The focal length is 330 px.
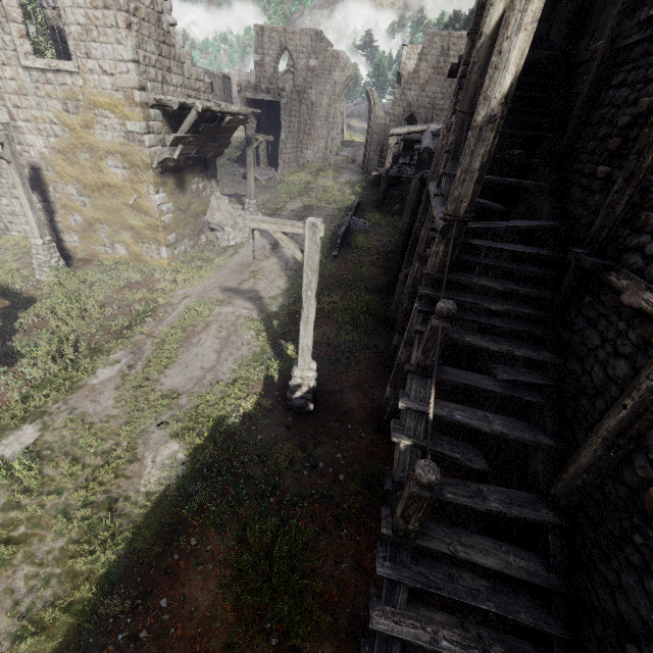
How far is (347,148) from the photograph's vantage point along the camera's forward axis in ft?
137

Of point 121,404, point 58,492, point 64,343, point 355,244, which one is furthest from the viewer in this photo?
point 355,244

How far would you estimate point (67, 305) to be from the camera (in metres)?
10.9

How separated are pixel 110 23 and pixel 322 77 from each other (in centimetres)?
2463

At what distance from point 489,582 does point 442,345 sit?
3076 mm

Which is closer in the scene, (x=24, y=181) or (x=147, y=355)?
(x=147, y=355)

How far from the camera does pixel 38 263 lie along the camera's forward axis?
13.1 m

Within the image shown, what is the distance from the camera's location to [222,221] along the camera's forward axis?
18.0 metres

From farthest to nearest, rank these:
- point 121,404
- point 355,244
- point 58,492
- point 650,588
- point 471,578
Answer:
1. point 355,244
2. point 121,404
3. point 58,492
4. point 471,578
5. point 650,588

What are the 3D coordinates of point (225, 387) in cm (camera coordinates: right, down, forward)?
(-271, 164, 880)

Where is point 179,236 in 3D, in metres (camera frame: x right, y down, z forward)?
(-6.78, -4.15, 15.02)

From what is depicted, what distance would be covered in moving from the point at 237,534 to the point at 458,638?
3.80 metres

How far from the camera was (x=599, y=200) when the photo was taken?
512cm

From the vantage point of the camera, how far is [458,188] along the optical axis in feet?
16.5

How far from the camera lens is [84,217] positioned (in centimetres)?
1383

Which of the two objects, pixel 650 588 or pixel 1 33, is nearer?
pixel 650 588

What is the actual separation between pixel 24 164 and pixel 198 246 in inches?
276

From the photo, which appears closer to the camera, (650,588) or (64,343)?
(650,588)

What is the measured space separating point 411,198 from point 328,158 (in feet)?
80.2

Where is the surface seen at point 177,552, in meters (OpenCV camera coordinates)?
(-2.59, 3.92, 5.66)

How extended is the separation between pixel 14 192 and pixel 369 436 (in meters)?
19.2

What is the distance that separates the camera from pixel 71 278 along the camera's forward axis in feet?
42.2

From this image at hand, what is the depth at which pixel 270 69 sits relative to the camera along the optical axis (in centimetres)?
3023
